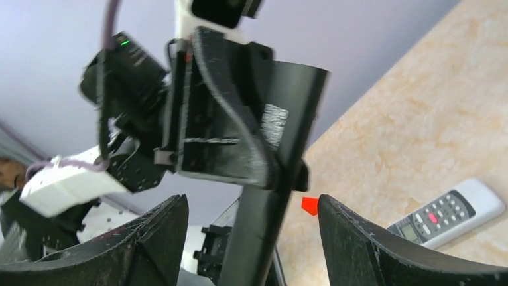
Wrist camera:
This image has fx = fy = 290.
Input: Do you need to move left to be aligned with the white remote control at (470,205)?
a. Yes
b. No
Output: b.
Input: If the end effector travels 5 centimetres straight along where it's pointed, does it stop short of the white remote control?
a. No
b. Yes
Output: b.
